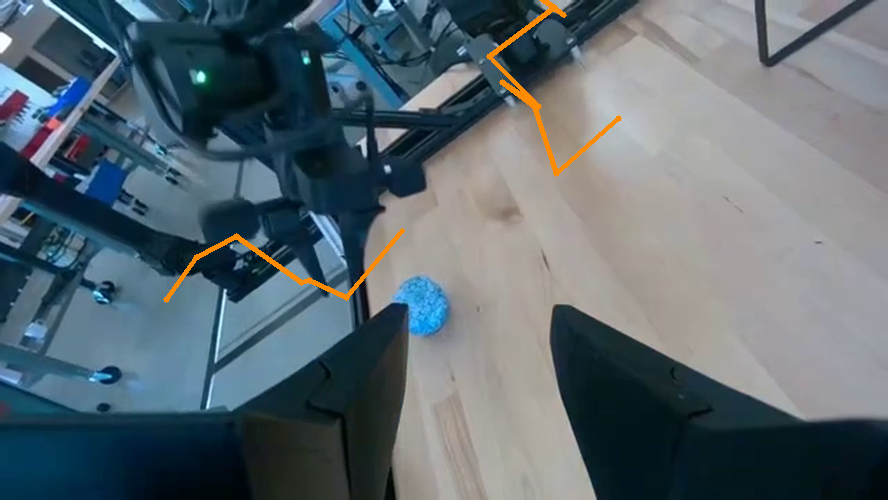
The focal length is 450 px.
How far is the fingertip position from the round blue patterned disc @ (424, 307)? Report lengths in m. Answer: 0.380 metres away.
